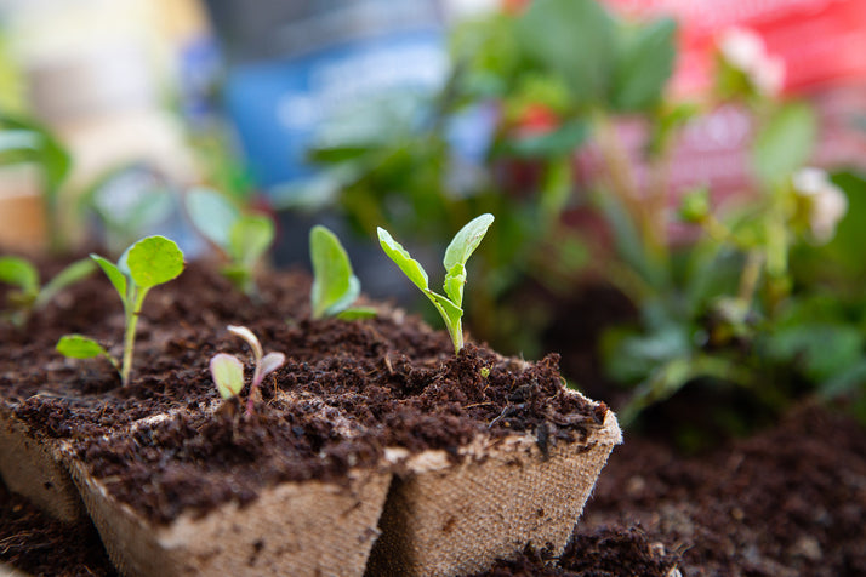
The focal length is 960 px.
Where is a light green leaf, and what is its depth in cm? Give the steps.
Location: (330, 274)
Endpoints: (323, 227), (336, 313)
Span in the image = √((336 - 323)² + (313 - 227)²) = 87 px
Physical span ≈ 2.3 cm
Distance from the camera = focal length · physical span / span in the image = 960 · 2.3 / 87 = 25.4 cm
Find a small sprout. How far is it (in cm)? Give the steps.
Location: (131, 293)
Endpoints: (91, 358), (164, 236)
Span in the image = √((164 - 91)² + (358 - 236)²) = 142 px
Physical span ≈ 3.3 cm
Distance from the camera = focal length · physical span / span in the image = 960 · 3.3 / 142 = 22.3 cm
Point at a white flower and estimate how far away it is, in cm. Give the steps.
Location: (820, 201)
Endpoints: (808, 167), (832, 236)
Span in the image = √((832 - 808)² + (236 - 167)²) = 73 px
Physical span ≈ 2.6 cm
Distance from the camera = focal length · physical span / span in the image = 960 · 2.6 / 73 = 34.2 cm
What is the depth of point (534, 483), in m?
0.208
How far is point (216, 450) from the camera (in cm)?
20.0
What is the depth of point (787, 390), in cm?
33.9
